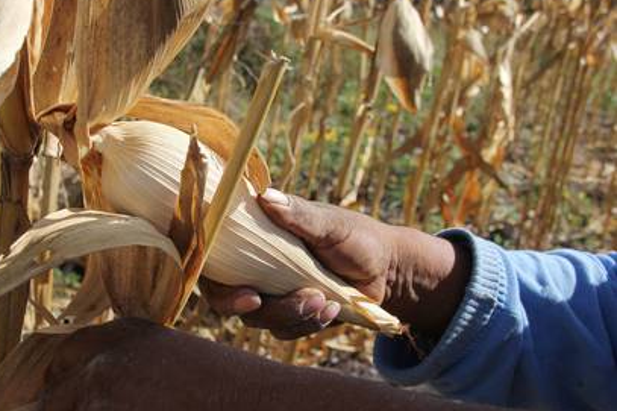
* **the dried husk near x=243, y=228 - width (m):** 0.06
* **max dimension of the dried husk near x=243, y=228 (m):** 0.20
* **the dried husk near x=243, y=228 z distance from camera (m):** 0.74
